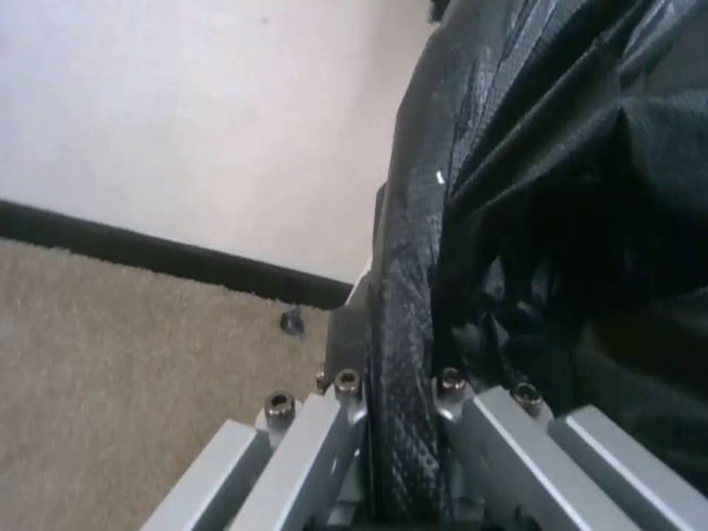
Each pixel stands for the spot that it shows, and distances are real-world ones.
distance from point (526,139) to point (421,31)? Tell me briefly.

About 0.276m apart.

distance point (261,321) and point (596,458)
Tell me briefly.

roughly 0.536m

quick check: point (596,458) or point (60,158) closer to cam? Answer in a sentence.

That's point (596,458).

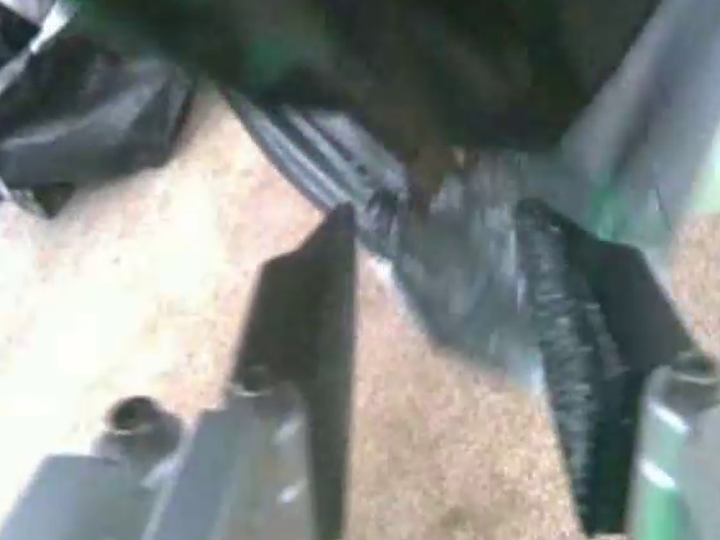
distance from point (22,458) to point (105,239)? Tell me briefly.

About 0.203m apart.

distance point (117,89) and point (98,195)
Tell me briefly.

roughly 0.103m

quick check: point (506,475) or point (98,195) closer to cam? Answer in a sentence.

That's point (506,475).

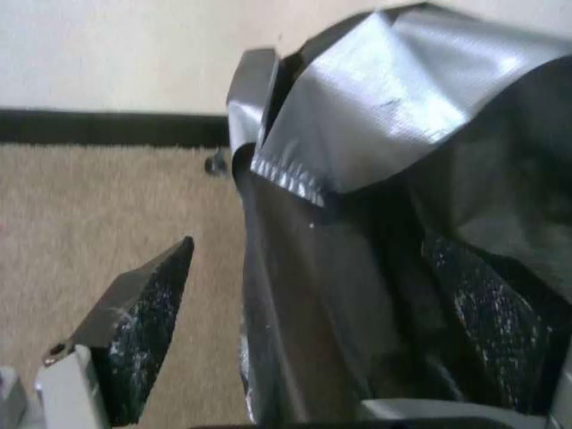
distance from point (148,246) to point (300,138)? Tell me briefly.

About 0.370m apart.

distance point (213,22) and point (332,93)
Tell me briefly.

roughly 0.330m

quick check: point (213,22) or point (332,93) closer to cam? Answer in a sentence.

That's point (332,93).

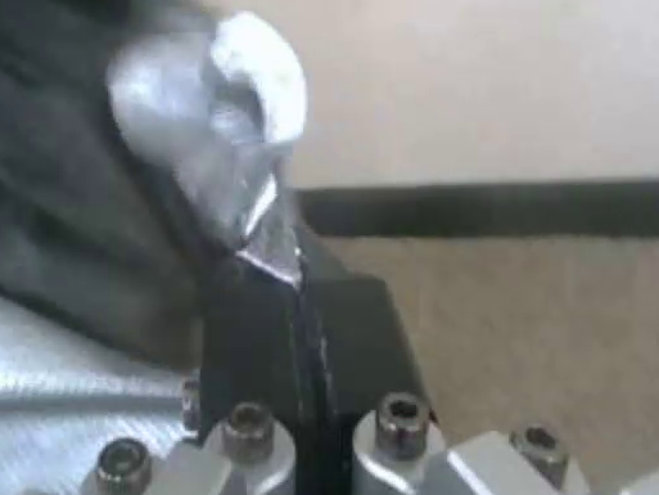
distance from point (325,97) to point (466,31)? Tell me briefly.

About 0.129m apart.

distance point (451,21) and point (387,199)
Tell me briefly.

roughly 0.185m

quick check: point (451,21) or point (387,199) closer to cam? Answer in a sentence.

That's point (451,21).

